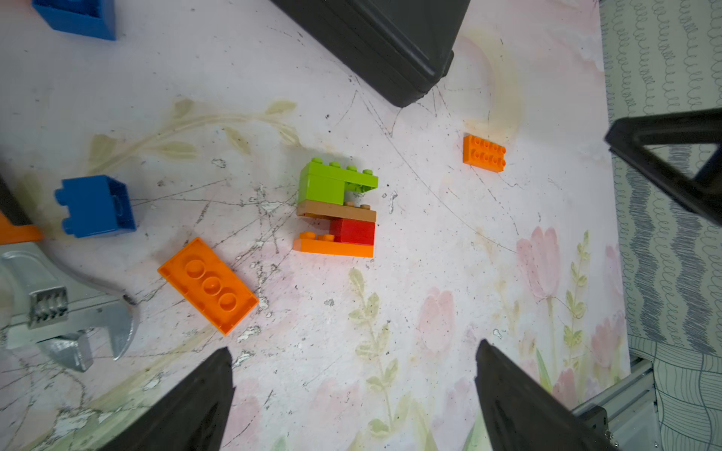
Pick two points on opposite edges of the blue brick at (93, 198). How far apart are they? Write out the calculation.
Physical span ≈ 3.2 cm
Opposite edges: (90, 176), (98, 235)
Span in pixels = √((98 - 90)² + (235 - 176)²) = 60 px
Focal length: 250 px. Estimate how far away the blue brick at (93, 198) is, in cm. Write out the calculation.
Distance from the camera = focal length · physical span / span in pixels = 250 · 3.2 / 60 = 13.3 cm
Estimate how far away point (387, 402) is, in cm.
25.1
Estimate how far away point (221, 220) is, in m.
0.199
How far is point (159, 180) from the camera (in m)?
0.184
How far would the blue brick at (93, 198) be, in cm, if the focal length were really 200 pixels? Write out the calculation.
Distance from the camera = focal length · physical span / span in pixels = 200 · 3.2 / 60 = 10.7 cm
